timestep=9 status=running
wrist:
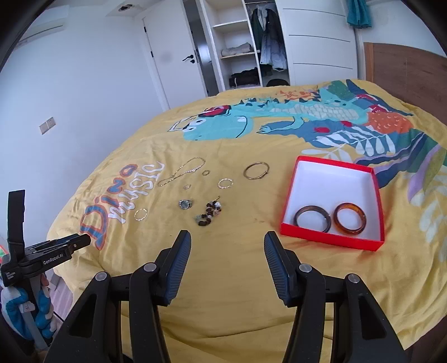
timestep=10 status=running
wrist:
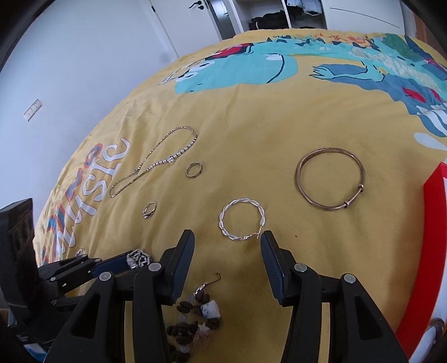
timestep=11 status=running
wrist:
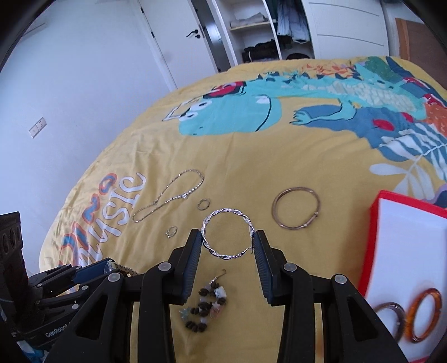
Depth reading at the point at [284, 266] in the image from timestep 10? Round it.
Depth: 0.08 m.
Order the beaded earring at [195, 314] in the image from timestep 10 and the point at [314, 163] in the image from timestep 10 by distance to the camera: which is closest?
The beaded earring at [195, 314] in the image from timestep 10 is in front.
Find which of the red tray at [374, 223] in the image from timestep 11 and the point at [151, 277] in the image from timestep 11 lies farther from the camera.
The red tray at [374, 223] in the image from timestep 11 is farther.
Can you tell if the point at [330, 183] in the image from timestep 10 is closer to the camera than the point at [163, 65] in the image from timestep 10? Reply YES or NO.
YES.
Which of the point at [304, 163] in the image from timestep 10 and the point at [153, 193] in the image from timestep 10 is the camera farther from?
The point at [153, 193] in the image from timestep 10, I'd say.
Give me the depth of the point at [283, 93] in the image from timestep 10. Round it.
Around 0.22 m.
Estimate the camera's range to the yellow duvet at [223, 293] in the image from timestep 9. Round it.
Its depth is about 0.24 m.
